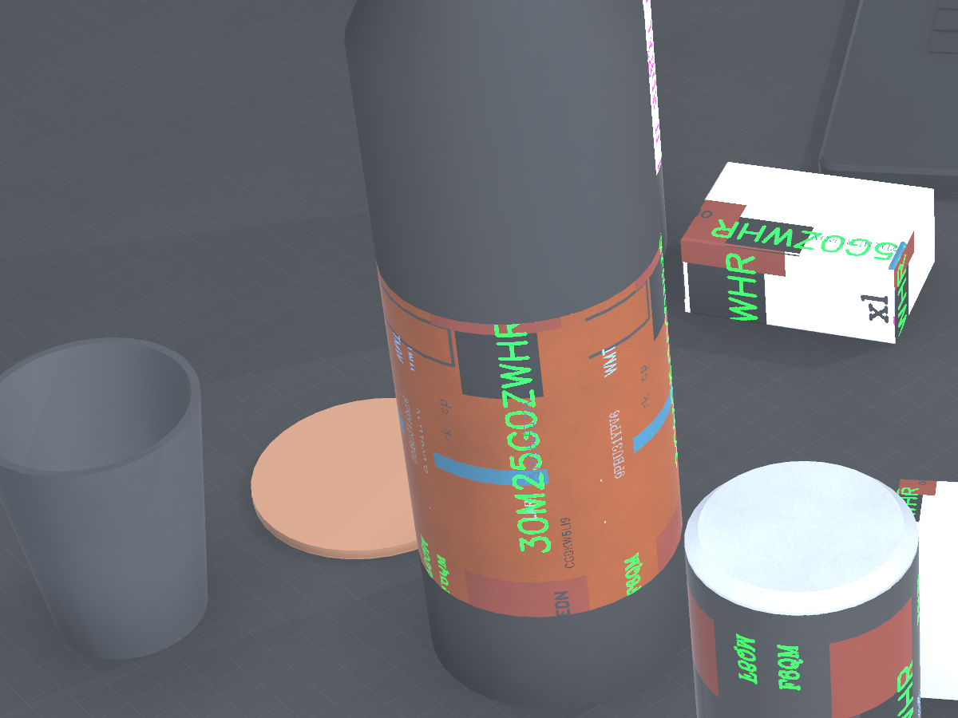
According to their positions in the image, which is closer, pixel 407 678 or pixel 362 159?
pixel 362 159

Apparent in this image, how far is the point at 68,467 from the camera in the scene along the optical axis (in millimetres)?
980

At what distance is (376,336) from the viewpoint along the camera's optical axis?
1.105 m

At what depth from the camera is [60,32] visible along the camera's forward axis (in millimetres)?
1332

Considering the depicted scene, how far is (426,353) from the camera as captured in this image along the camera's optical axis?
853 mm

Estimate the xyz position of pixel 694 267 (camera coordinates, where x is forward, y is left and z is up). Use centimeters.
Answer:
(108.1, -8.3, 3.5)

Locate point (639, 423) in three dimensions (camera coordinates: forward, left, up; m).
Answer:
(0.872, -0.050, -0.020)

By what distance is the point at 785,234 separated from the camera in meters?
1.071

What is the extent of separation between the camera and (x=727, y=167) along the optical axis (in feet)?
3.650

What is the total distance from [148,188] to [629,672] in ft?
1.272

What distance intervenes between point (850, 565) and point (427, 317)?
0.151m

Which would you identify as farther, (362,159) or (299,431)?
(299,431)

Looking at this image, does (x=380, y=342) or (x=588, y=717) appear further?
(x=380, y=342)

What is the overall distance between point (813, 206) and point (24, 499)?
13.36 inches

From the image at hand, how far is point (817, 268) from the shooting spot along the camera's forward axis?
41.69 inches

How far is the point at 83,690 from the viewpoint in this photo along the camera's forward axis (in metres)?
0.953

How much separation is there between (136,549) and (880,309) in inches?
11.99
